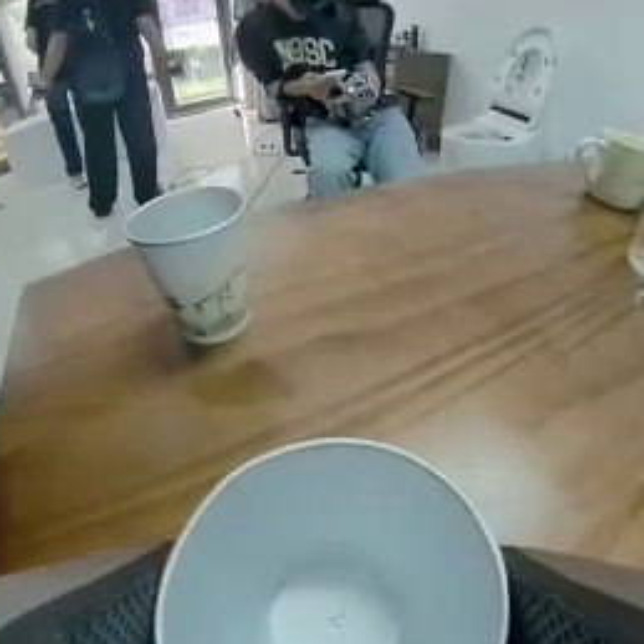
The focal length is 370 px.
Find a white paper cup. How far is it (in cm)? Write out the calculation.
Location: (190, 279)
Opposite edges: (147, 269), (244, 263)
Size in the image = sqrt((244 - 147)^2 + (269 - 263)^2) = 97 px
Real size: about 5.7 cm
Distance = focal length * real size / size in the image = 370 * 5.7 / 97 = 21.7 cm
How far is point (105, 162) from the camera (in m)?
1.893
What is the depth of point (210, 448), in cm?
20.0
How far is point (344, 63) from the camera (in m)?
1.198
